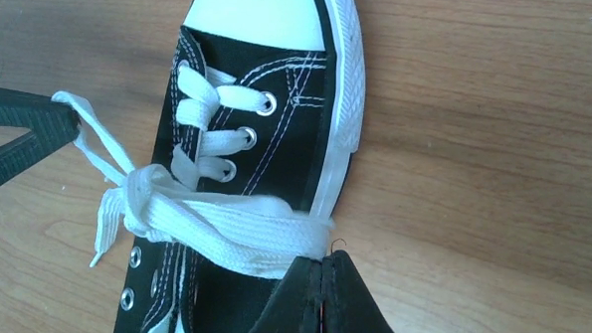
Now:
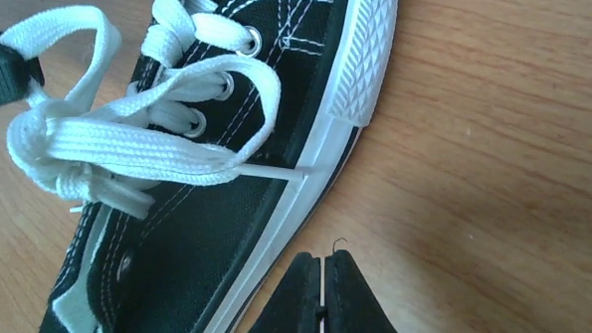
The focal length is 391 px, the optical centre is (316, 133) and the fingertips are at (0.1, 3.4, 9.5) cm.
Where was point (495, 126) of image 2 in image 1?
[446, 137]
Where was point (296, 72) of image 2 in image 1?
[307, 121]
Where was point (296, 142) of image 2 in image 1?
[314, 174]
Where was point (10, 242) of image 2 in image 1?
[9, 315]
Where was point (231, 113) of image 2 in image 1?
[257, 158]
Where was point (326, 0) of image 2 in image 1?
[321, 67]
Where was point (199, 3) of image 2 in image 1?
[218, 77]
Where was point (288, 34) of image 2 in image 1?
[297, 94]
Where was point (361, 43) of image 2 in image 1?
[349, 93]
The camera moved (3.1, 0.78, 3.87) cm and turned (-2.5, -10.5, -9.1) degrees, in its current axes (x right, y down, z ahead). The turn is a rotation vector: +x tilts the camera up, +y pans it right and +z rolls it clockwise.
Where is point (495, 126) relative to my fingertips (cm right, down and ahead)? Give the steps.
Same point in image 1: (446, 137)
Lens distortion: small
With the camera's turn undone = (446, 137) rotated by (2.5, 10.5, 9.1) degrees = (530, 148)
Disparity in x = 530 - 495 = 35 px
Pixels from centre = 530 - 316 = 214 px
Depth = (focal length · move right - pixels from centre · move ahead) / disparity = (391 · 3.1 - 214 · 3.87) / 35 = (1212.1 - 828.18) / 35 = 383.92 / 35 = 11.0 cm
Right of the camera = (x - centre x) · depth / focal length = (495 - 316) · 11.0 / 391 = 5.0 cm
Down from the camera = (y - centre y) · depth / focal length = (126 - 133) · 11.0 / 391 = -0.2 cm
From the fingertips = (right, down, depth) - fingertips = (5.0, -0.2, 11.0) - (0.1, 3.4, 9.5) = (4.9, -3.6, 1.5) cm
Is that point where the fingertips would close? no
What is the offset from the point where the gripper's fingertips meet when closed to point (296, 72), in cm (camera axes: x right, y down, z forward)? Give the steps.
Same point in image 1: (307, 121)
Lens distortion: small
With the camera's turn undone = (307, 121) rotated by (2.5, 10.5, 9.1) degrees = (382, 108)
Disparity in x = 382 - 296 = 86 px
Pixels from centre = 382 - 316 = 66 px
Depth = (focal length · move right - pixels from centre · move ahead) / disparity = (391 · 3.1 - 66 · 3.87) / 86 = (1212.1 - 255.42) / 86 = 956.68 / 86 = 11.1 cm
Right of the camera = (x - centre x) · depth / focal length = (296 - 316) · 11.1 / 391 = -0.6 cm
Down from the camera = (y - centre y) · depth / focal length = (72 - 133) · 11.1 / 391 = -1.7 cm
From the fingertips = (right, down, depth) - fingertips = (-0.6, -1.7, 11.1) - (0.1, 3.4, 9.5) = (-0.7, -5.1, 1.6) cm
Is that point where the fingertips would close? no
